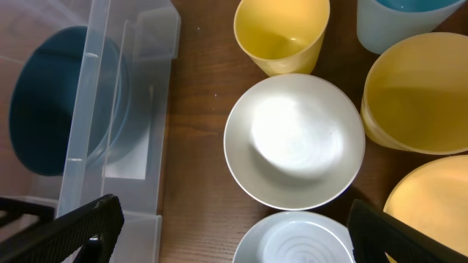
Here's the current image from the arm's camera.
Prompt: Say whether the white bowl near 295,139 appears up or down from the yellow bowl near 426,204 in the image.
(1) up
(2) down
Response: 1

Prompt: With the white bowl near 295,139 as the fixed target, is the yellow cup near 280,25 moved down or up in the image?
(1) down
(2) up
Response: 1

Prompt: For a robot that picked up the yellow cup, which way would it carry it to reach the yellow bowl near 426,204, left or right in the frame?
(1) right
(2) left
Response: 1

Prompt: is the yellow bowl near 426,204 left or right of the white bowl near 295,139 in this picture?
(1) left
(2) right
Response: 2

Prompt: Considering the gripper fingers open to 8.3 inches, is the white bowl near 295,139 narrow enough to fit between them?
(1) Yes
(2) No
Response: 1

